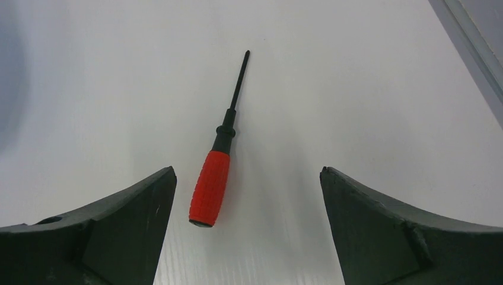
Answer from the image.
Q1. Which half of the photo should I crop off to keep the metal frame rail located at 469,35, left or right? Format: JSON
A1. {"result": "left"}

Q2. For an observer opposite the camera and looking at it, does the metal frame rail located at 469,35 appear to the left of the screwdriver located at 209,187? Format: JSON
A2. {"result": "yes"}

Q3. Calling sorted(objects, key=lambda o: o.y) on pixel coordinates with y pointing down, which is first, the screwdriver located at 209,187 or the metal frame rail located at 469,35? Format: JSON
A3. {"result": "the metal frame rail"}

